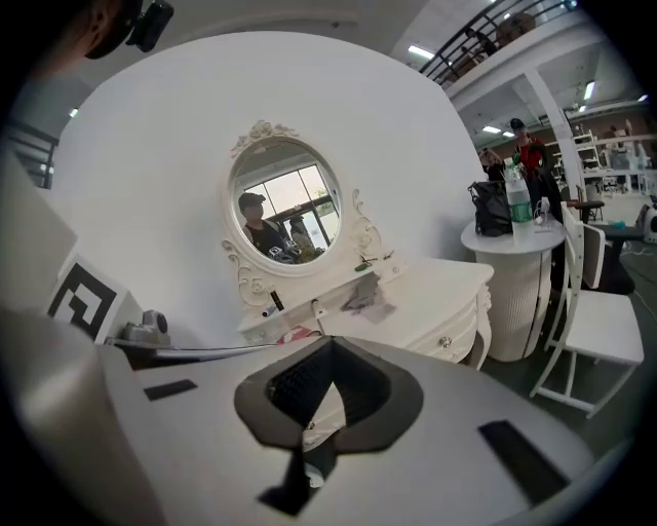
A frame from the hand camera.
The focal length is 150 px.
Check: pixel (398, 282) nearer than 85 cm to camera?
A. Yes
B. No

A.

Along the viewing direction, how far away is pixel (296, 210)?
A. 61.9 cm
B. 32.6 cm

A.

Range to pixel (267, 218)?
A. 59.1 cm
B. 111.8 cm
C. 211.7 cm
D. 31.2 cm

A.

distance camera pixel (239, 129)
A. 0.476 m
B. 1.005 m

A.

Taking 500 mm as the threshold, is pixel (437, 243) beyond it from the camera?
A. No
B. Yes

B.

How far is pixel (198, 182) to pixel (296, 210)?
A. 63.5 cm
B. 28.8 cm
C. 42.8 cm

C.

